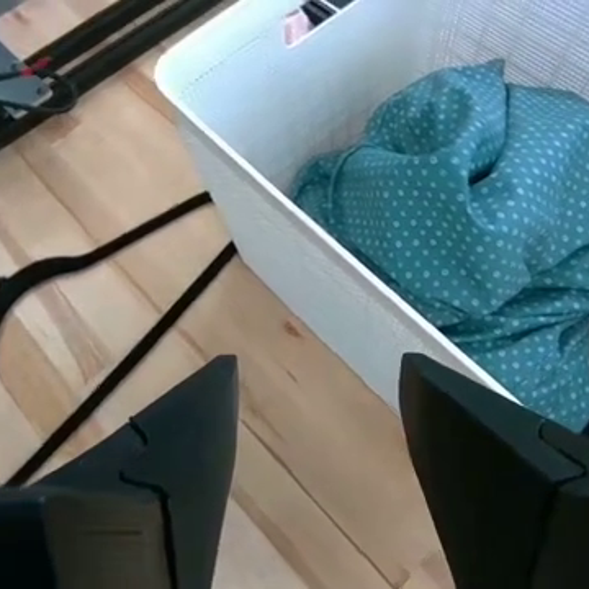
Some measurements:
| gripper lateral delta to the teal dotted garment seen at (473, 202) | 0.090 m right |
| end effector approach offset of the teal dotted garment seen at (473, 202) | 0.181 m |
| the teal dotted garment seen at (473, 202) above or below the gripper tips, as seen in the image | above |
